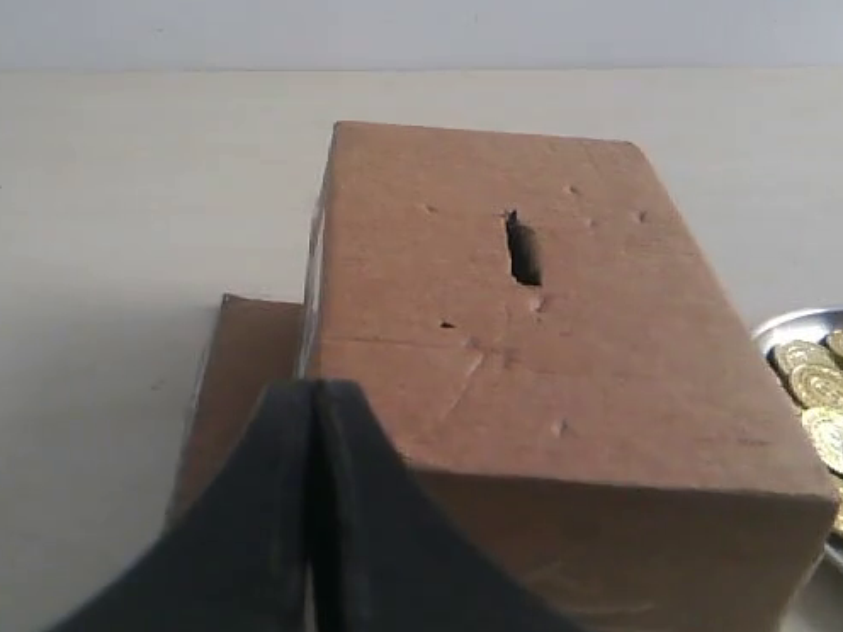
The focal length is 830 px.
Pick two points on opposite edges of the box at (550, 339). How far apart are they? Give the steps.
True size ≈ 22.6 cm
Edges: (337, 128), (798, 585)
Size in the image = √((798 - 337)² + (585 - 128)²) = 649 px
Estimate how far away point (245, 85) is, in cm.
64.9
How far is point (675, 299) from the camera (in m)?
0.273
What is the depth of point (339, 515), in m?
0.082
